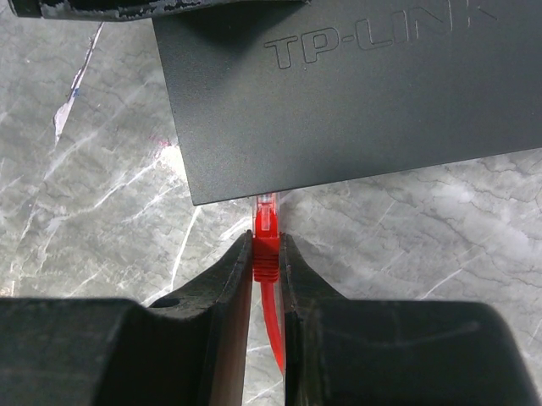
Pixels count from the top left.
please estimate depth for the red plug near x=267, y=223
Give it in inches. 5.6 inches.
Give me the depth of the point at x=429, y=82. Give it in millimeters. 115 millimeters.
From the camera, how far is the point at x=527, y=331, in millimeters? 150 millimeters.
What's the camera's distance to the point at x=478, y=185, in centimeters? 14.2 centimeters.
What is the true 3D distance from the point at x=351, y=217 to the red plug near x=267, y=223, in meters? 0.040 meters.
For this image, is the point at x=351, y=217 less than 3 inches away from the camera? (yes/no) No.
